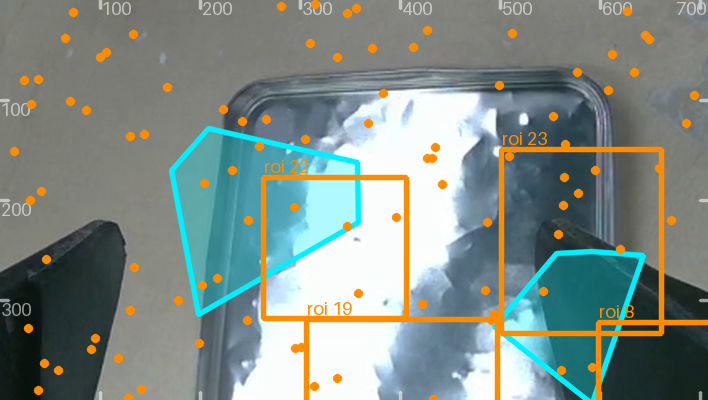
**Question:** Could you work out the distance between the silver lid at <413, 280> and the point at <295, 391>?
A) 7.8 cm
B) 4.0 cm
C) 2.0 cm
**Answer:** A)

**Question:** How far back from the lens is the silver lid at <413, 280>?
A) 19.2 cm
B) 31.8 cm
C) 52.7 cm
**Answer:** B)

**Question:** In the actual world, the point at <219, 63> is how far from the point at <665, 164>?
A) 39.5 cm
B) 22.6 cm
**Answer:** B)

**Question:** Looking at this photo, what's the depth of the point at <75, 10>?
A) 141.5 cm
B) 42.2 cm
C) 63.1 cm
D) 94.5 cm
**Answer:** B)

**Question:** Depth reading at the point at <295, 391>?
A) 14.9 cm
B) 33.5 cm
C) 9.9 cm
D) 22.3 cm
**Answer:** B)

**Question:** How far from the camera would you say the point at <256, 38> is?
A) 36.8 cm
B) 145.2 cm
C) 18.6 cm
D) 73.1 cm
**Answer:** A)

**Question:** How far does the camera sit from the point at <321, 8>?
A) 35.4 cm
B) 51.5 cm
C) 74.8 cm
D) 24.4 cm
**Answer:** A)

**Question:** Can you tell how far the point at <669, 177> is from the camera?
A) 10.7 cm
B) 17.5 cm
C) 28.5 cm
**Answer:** C)

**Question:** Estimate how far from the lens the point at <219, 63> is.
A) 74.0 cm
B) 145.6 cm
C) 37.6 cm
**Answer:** C)

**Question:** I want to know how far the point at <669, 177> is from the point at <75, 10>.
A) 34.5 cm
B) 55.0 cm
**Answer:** A)

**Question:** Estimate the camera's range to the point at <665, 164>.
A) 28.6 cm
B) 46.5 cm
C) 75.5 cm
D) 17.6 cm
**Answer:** A)

